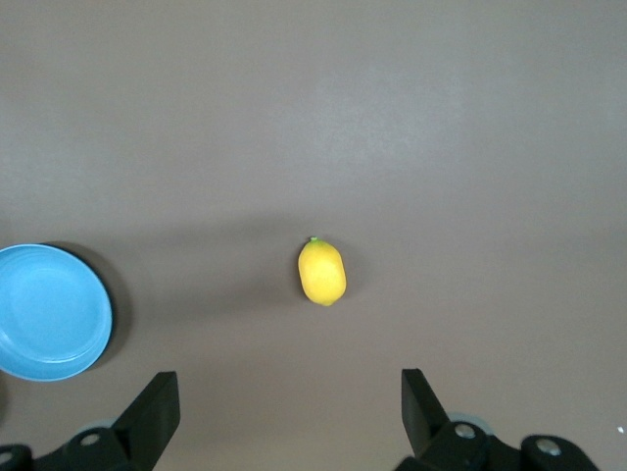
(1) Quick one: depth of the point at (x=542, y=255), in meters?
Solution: Roughly 0.541 meters.
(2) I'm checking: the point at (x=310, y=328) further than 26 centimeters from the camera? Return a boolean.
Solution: True
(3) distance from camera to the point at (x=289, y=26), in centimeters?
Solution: Roughly 48.4 centimeters.
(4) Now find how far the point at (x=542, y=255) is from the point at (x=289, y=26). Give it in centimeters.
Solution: Roughly 46.9 centimeters.
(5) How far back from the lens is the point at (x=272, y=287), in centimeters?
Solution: Roughly 54.7 centimeters.
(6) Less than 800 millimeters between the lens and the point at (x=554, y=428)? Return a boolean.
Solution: True
